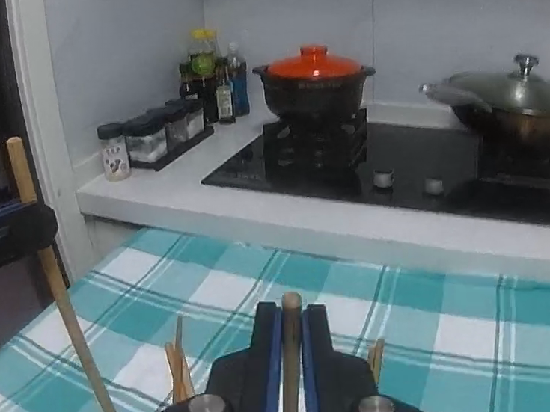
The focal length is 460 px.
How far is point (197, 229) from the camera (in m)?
0.775
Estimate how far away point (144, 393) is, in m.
0.474
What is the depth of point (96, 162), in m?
0.903
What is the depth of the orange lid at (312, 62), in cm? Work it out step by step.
Actual size ≈ 17.1 cm
Edges: (273, 62), (357, 62)
Size in pixels = 357 - 273 = 84 px
Depth = focal length · actual size / size in pixels = 460 · 17.1 / 84 = 93.6 cm
